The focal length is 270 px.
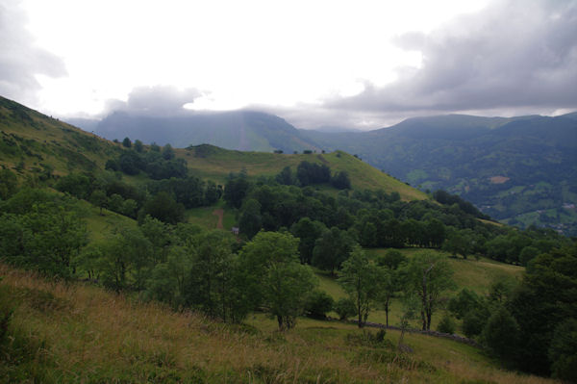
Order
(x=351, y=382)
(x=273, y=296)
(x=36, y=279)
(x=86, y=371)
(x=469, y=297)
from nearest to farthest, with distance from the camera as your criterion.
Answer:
(x=86, y=371)
(x=351, y=382)
(x=36, y=279)
(x=273, y=296)
(x=469, y=297)

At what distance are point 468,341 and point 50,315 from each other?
4176cm

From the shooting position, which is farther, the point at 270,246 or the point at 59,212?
the point at 59,212

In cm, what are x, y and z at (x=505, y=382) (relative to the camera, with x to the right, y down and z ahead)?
(1069, 938, 1334)

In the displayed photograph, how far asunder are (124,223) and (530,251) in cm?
10822

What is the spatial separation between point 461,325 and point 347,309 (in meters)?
17.3

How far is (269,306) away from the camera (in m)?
28.5

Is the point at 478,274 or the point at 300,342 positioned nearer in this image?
the point at 300,342

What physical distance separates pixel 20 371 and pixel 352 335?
19542 millimetres

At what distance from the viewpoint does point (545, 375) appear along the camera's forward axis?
24.7 meters

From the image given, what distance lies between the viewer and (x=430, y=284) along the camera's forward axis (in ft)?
127

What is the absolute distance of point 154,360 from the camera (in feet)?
23.5

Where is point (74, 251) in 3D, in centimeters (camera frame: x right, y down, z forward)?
(-2423, 675, 3064)

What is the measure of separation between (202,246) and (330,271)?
5118 centimetres

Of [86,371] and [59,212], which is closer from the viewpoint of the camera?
[86,371]

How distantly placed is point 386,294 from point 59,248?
40121 mm

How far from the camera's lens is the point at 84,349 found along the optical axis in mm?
6656

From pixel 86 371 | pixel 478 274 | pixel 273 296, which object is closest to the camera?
pixel 86 371

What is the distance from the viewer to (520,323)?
2759cm

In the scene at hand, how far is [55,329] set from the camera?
737 cm

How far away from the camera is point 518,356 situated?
2592cm

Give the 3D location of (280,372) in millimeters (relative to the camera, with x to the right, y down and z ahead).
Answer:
(-227, 5019, 7512)

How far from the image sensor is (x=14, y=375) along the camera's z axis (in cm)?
518
